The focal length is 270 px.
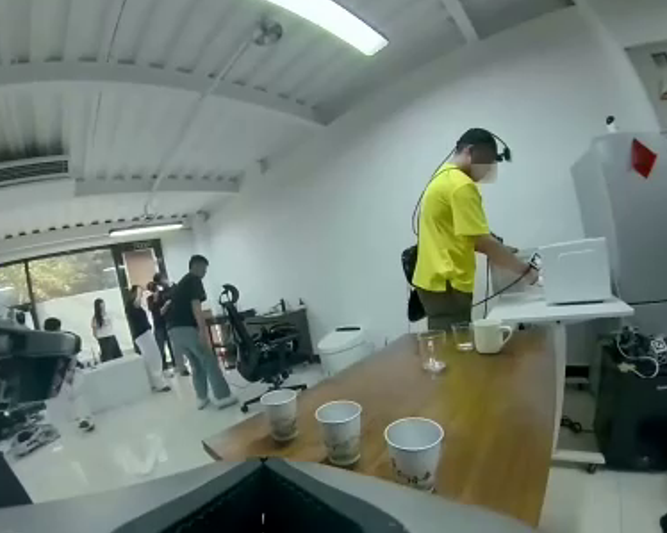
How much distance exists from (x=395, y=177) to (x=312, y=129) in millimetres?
1246

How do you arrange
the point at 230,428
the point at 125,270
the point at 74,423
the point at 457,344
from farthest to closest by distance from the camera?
1. the point at 125,270
2. the point at 74,423
3. the point at 457,344
4. the point at 230,428

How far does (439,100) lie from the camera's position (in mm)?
2262

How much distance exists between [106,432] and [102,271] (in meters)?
3.27

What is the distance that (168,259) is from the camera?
184.99 inches

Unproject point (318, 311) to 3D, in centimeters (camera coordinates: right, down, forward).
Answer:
(-17.8, 54.6, 333.2)

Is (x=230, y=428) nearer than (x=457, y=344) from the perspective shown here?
Yes

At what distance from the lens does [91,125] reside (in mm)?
1777

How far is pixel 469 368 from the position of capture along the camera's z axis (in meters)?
0.69

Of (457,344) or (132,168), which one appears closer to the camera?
(457,344)

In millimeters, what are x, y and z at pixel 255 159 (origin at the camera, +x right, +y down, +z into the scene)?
(-1053, -1579, 3784)

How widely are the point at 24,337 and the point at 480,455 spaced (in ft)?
2.09

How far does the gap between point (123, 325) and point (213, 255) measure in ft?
7.28

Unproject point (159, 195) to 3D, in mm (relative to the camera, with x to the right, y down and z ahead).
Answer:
(-2509, -1184, 3524)

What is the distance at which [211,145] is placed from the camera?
9.920 feet

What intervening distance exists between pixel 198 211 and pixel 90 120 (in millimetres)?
3329

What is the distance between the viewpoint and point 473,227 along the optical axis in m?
1.10

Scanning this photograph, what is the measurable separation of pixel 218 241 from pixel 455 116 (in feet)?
13.67

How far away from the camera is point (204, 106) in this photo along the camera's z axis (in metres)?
2.20

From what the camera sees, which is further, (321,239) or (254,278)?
(254,278)

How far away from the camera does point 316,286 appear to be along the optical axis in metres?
3.32

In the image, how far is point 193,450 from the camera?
1516 mm

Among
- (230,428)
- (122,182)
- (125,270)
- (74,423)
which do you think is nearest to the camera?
(230,428)
